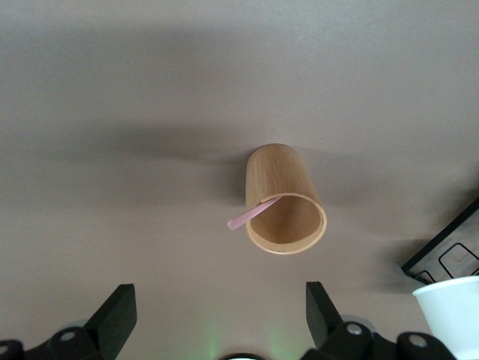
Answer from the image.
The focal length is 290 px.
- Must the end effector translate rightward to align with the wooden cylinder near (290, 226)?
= yes
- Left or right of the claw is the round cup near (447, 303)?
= right
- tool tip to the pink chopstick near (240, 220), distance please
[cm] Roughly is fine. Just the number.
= 8
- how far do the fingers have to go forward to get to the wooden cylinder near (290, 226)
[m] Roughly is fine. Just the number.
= 0.18
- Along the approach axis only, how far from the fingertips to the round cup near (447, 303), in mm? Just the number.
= 187
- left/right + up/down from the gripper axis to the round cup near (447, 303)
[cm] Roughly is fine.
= right by 28 / down by 12
